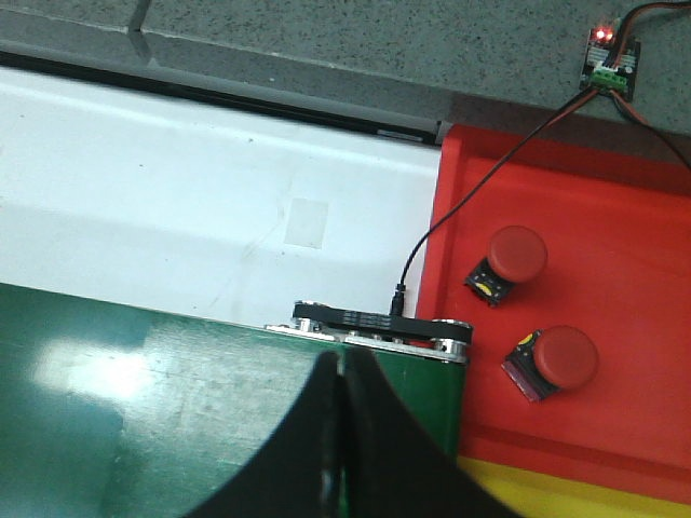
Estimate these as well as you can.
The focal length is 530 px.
Can you tell how far pixel (x=298, y=336) is from the camera? -> 32.8cm
Please tell me the depth of pixel (x=322, y=178) as seen from the camera. -> 44.0cm
Checking: how far is pixel (x=298, y=336) from pixel (x=322, y=178)? -> 15.9cm
